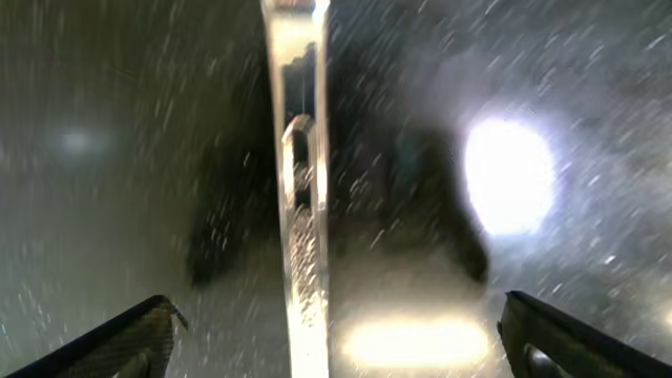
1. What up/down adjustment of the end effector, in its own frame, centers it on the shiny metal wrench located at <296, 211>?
Up by 27 millimeters
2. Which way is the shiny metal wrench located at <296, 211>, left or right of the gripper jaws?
Left
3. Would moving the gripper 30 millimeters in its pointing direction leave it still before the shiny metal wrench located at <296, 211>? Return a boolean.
False
